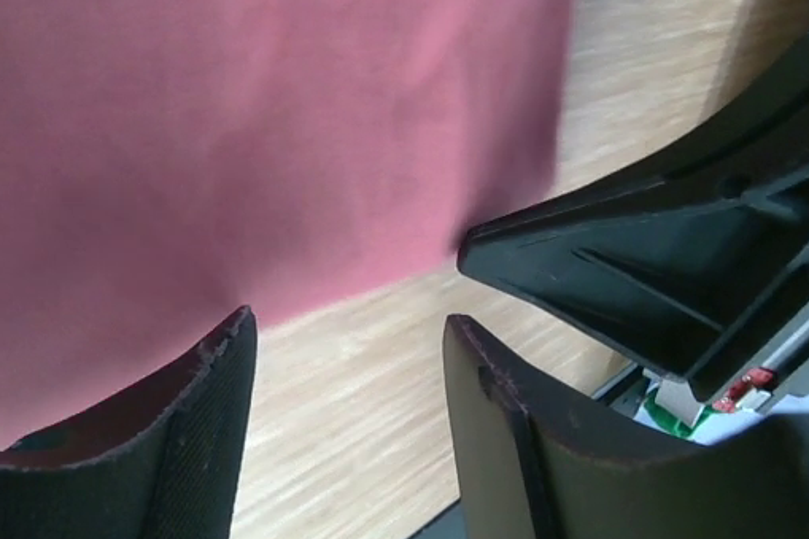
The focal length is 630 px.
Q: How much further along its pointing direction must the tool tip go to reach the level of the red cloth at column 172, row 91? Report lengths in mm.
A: 39
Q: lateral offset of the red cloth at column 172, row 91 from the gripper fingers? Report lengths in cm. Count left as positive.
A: +4.2
